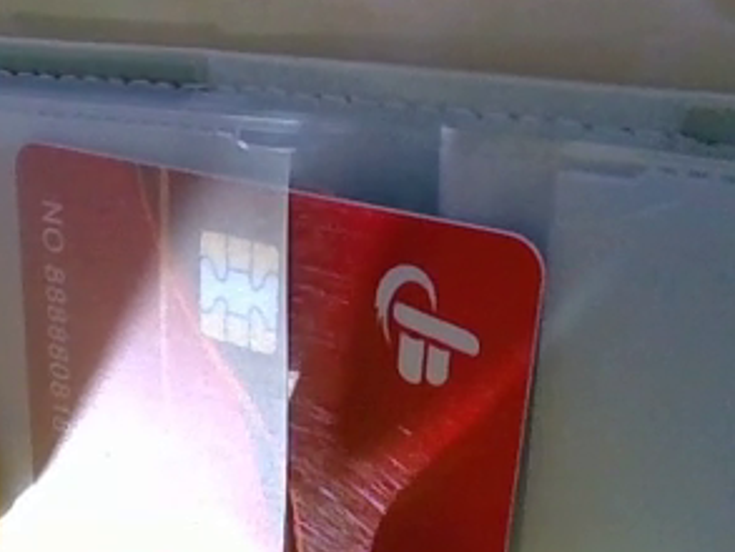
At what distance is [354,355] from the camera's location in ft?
0.290

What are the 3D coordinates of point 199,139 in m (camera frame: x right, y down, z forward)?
(-0.016, -0.013, 0.089)

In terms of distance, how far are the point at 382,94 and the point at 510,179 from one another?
0.049 feet

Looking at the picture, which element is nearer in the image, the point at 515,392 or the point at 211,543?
the point at 515,392

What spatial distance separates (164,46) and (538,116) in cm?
3.9

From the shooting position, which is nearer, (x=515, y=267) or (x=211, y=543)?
(x=515, y=267)

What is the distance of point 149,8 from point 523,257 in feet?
0.149

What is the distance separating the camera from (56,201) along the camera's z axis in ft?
0.323

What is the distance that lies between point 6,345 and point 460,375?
0.055 meters

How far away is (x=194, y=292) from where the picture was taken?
0.094m

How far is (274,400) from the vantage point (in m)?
0.093

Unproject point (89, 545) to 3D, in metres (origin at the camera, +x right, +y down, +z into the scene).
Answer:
(-0.033, 0.032, 0.114)

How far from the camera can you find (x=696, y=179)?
0.076 metres

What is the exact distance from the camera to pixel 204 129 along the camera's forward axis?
0.088 metres

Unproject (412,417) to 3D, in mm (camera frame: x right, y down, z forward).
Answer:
(4, 12, 88)

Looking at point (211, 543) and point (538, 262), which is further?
point (211, 543)

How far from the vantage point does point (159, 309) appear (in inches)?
3.79

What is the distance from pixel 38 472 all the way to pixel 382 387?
1.94 inches

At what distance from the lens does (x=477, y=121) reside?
0.268ft

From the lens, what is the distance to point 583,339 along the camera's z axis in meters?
0.082
